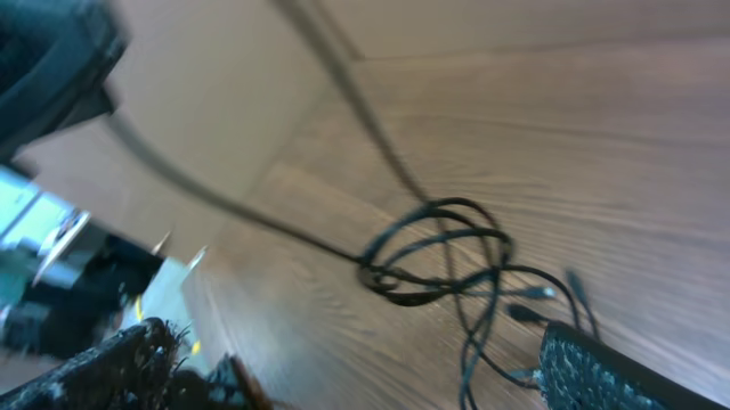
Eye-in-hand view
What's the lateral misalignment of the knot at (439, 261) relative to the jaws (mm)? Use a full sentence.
The lateral shift required before the jaws line up with the knot at (439, 261) is 104 millimeters right.
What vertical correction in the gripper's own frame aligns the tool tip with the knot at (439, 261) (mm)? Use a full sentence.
The up/down move of the end effector in its own frame that lines it up with the knot at (439, 261) is 213 millimeters down.
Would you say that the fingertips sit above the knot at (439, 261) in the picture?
No.
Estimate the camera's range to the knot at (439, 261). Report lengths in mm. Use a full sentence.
From the lens, the knot at (439, 261) is about 509 millimeters away.
